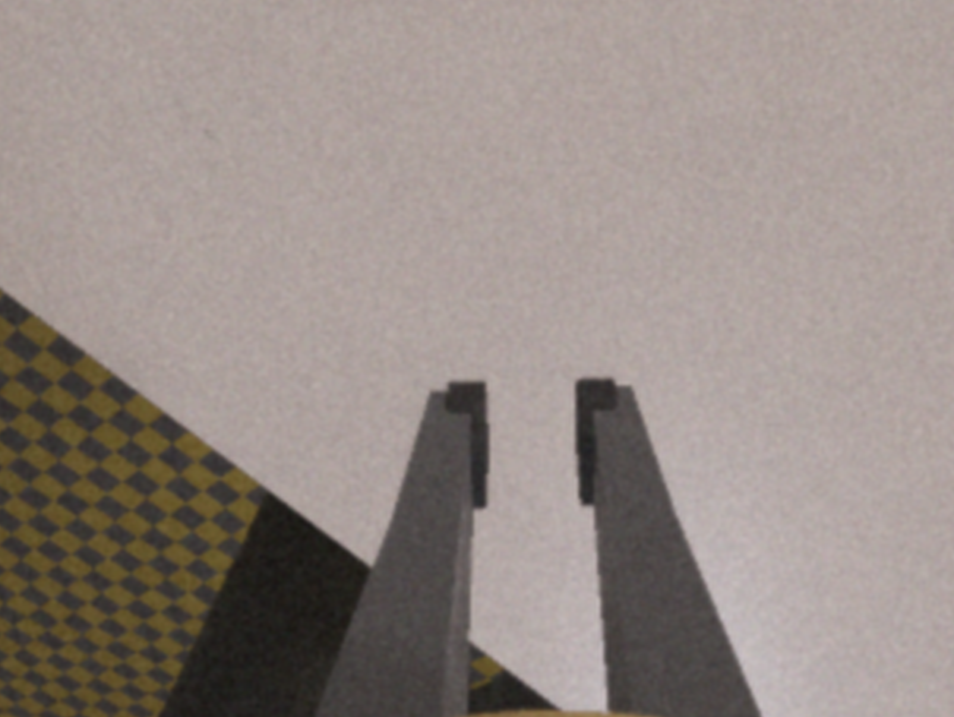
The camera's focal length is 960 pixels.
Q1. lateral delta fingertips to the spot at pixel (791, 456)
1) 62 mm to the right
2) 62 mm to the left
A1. 1

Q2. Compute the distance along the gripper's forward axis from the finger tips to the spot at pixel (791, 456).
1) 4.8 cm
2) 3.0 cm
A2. 1

